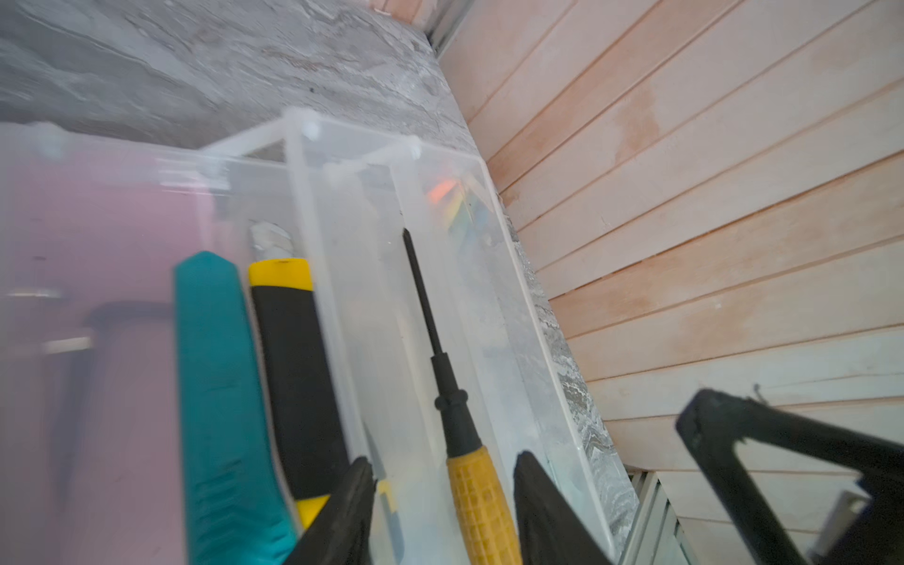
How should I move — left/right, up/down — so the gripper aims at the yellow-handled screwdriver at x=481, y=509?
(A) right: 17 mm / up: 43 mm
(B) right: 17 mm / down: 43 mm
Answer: (B) right: 17 mm / down: 43 mm
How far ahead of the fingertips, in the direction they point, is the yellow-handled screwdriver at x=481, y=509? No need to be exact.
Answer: 16 mm
